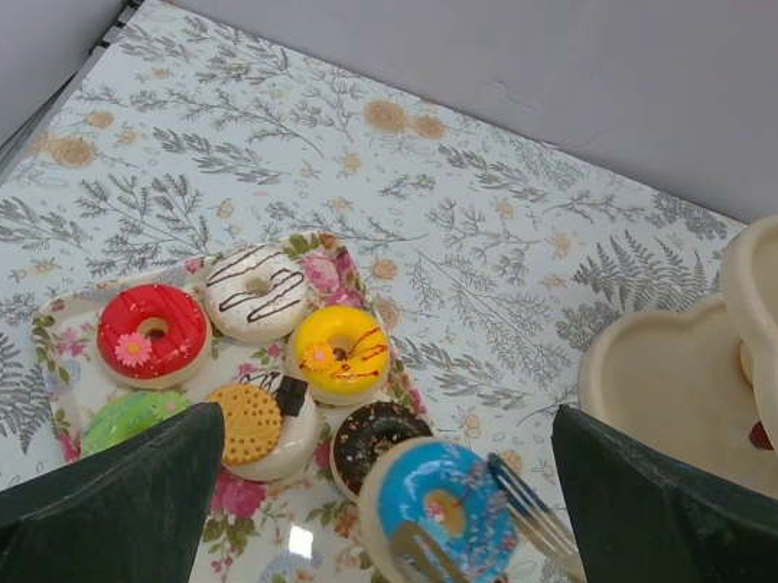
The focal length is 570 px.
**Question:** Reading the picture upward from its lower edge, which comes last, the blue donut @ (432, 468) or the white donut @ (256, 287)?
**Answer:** The white donut.

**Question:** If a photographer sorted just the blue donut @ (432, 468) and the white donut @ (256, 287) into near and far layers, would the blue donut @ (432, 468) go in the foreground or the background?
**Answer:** The foreground.

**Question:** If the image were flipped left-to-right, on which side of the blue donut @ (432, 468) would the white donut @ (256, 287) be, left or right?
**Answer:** Right.

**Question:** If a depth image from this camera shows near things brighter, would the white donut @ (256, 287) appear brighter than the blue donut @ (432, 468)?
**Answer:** No.

